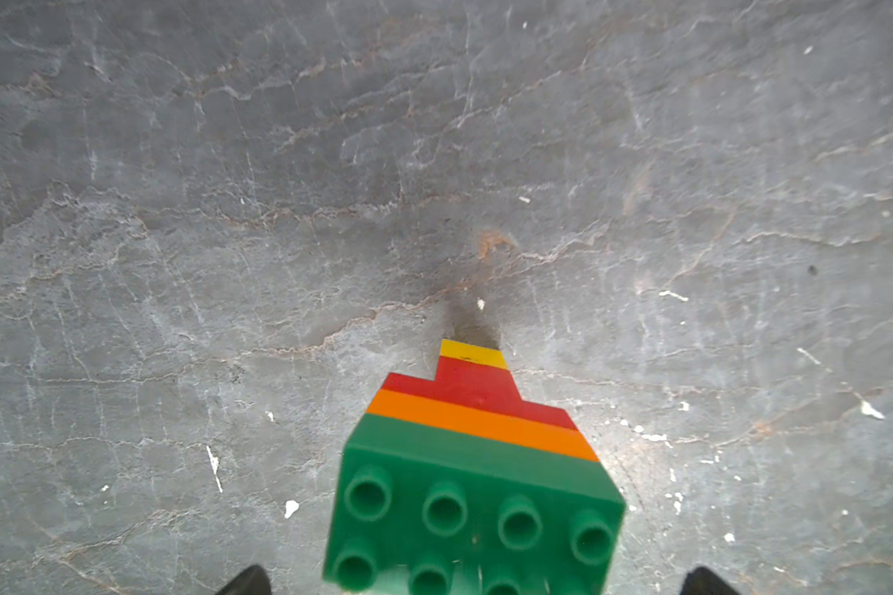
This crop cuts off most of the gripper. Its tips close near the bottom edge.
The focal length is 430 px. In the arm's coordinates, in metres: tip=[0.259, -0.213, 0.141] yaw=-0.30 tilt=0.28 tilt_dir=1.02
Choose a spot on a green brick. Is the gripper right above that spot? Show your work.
Green brick: at (429, 476)
Spot straight below the gripper: (478, 581)
Offset right in the image ≈ -0.010 m
Offset up in the image ≈ 0.025 m
Image right, in the arm's axes = (cos(yaw), sin(yaw)) = (cos(-0.30), sin(-0.30)) = (0.955, -0.296)
Image up, in the arm's axes = (-sin(yaw), cos(yaw)) = (0.296, 0.955)
Move = offset right * image right + offset up * image up = -0.010 * (0.955, -0.296) + 0.025 * (0.296, 0.955) = (-0.002, 0.027) m
New position = tip + move = (0.259, -0.213) + (-0.002, 0.027) = (0.257, -0.186) m
Length of the move = sqrt((-0.002)^2 + 0.027^2) = 0.027 m
Lined up (within 0.02 m)? 0.027 >= 0.02, so no
